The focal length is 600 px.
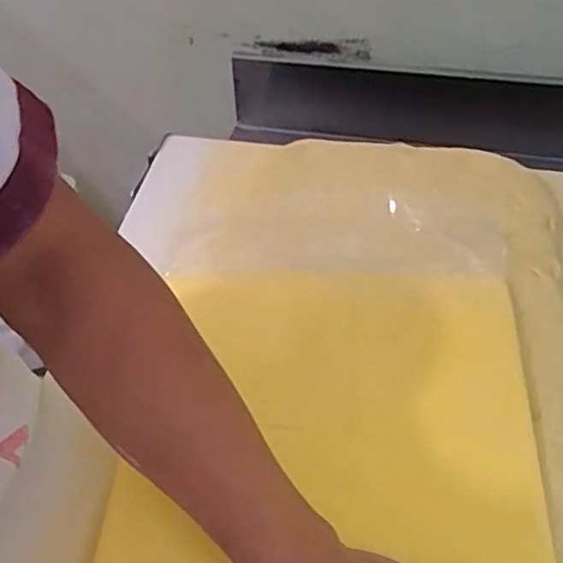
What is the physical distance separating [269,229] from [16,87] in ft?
0.82

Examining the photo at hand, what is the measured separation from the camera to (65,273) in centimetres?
30.3

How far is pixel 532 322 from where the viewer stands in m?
0.49

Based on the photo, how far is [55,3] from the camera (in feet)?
3.18

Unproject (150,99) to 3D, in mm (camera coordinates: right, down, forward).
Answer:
(-212, -284, 989)

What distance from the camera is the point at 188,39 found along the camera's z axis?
920 millimetres

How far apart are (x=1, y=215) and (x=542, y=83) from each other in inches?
29.13

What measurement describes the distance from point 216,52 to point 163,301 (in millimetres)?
668

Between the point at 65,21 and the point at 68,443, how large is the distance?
791 mm

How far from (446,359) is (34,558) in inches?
12.71

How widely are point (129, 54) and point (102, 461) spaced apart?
744mm

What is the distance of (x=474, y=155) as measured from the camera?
0.62 meters

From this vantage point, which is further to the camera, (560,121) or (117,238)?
(560,121)

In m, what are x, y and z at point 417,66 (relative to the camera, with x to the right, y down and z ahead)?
(0.172, -0.269, 0.808)

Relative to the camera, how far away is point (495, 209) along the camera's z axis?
0.55 meters

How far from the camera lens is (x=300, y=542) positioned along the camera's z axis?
0.983 ft

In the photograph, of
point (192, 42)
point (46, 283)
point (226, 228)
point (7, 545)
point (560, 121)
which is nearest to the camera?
point (46, 283)

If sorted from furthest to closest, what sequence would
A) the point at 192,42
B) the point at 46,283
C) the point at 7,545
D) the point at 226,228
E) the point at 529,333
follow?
1. the point at 192,42
2. the point at 226,228
3. the point at 529,333
4. the point at 7,545
5. the point at 46,283

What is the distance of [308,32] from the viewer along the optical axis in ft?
3.14

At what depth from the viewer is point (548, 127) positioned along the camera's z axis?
2.718 feet

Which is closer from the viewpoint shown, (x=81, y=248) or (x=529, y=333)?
(x=81, y=248)

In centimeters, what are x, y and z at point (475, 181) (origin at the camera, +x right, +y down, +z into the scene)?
(18.3, -9.0, 58.6)

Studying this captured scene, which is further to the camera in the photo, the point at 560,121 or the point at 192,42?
the point at 192,42
